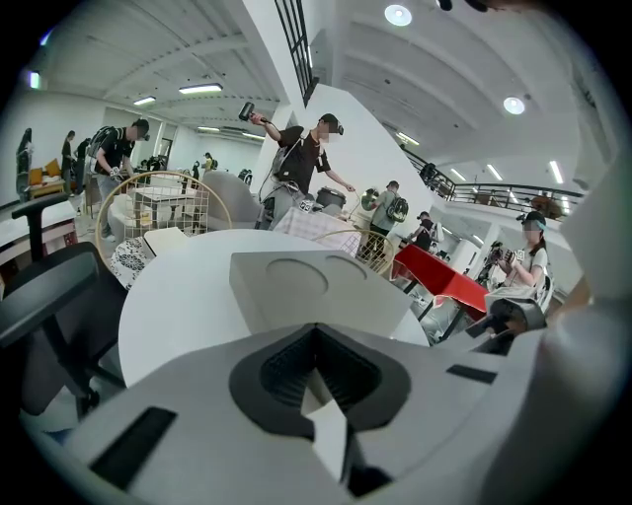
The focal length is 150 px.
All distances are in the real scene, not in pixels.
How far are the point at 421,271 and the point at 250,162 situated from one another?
6360mm

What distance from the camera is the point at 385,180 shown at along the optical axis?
3140 mm

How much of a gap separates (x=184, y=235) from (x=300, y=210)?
0.859 meters

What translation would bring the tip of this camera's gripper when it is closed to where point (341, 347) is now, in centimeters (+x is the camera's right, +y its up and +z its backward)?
(0.6, 0.0, 3.6)

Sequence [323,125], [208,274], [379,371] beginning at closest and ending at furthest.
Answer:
[379,371], [208,274], [323,125]

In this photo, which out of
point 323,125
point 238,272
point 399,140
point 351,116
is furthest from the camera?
point 399,140

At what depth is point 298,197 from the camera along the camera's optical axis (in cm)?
129.7

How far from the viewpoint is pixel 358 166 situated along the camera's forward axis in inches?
121.24

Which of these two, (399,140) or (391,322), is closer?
(391,322)

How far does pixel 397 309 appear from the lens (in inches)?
7.46

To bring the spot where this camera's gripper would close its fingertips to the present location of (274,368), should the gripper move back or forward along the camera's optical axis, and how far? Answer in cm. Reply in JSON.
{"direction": "back", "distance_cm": 4.7}

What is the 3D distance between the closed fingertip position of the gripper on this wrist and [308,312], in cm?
2.9

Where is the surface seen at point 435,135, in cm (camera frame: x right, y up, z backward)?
(492.5, 479.5, -415.7)

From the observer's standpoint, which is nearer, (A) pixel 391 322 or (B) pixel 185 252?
(A) pixel 391 322

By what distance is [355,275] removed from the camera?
24.6 cm

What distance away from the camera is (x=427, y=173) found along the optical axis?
4349mm

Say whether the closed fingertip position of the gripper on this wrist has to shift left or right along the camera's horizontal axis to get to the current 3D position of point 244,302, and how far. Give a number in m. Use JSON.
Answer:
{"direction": "left", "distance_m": 0.082}

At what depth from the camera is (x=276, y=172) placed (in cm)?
125.2

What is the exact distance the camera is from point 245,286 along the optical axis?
138mm

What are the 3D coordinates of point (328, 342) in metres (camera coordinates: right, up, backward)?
(0.008, -0.057, -0.085)

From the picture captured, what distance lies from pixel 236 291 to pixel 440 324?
2558 mm

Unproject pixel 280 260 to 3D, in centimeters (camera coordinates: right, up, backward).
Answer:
(-4.8, -1.2, -20.6)

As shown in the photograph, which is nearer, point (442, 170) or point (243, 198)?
point (243, 198)

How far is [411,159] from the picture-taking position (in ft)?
14.271

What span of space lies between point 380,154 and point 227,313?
402.4 cm

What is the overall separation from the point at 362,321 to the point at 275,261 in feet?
0.431

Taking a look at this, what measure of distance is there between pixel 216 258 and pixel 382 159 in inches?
155.30
